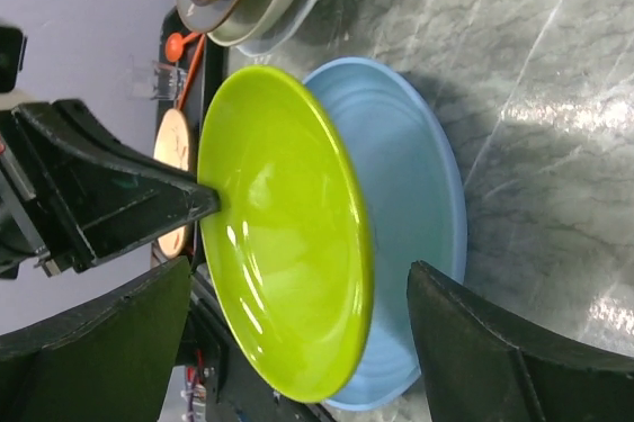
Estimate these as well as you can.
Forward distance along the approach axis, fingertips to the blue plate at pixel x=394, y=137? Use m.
0.108 meters ahead.
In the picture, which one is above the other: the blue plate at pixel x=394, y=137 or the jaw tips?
The blue plate at pixel x=394, y=137 appears above the jaw tips in the picture.
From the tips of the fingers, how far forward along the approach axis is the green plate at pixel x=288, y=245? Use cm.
Around 5.1 centimeters to go.
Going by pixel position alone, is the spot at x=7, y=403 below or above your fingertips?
In the photo, the spot at x=7, y=403 is below the fingertips.
